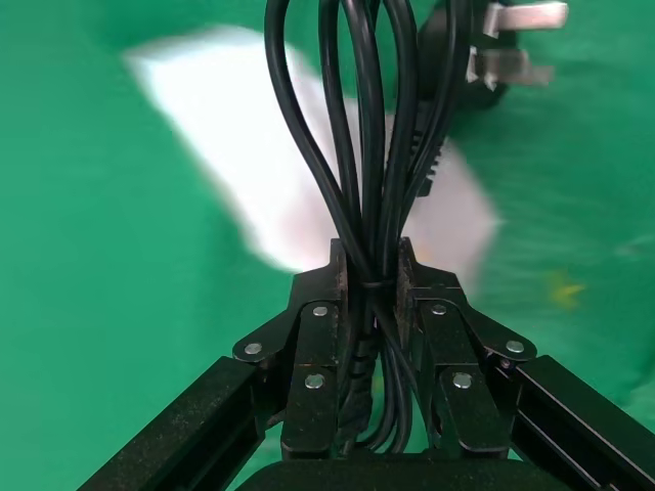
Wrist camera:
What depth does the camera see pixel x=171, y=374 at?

Somewhere near 0.251 metres.

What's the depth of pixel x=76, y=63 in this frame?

0.215 metres.

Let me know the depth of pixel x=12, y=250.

Roughly 0.258 metres from the viewpoint.

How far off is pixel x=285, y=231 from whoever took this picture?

0.207 metres or so.

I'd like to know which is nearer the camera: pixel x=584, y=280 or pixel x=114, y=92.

Pixel x=584, y=280 is nearer the lens.

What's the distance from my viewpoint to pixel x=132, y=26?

Depth: 0.200 metres.

